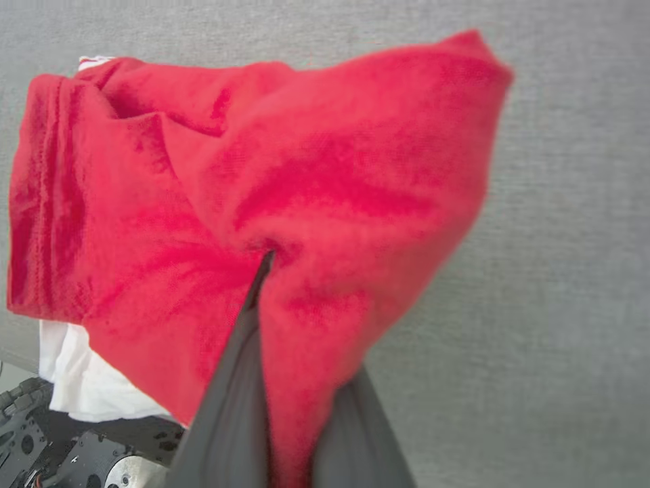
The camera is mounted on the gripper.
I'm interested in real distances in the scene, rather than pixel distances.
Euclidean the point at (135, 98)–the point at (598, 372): 0.23 m
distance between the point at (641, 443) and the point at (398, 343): 0.10 m
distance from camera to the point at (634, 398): 0.13 m
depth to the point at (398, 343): 0.15 m
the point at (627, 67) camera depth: 0.15 m
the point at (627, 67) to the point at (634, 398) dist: 0.13 m
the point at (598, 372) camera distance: 0.14 m
